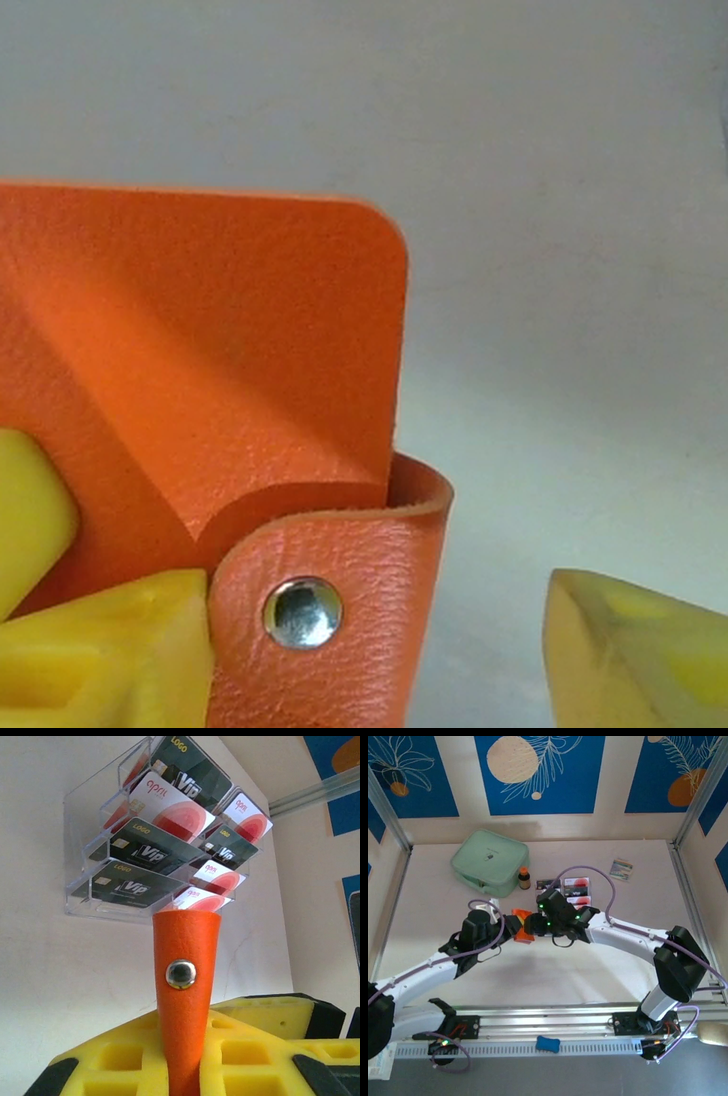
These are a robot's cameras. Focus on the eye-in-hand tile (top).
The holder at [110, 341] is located 4.6 centimetres from the end effector's fingertips.
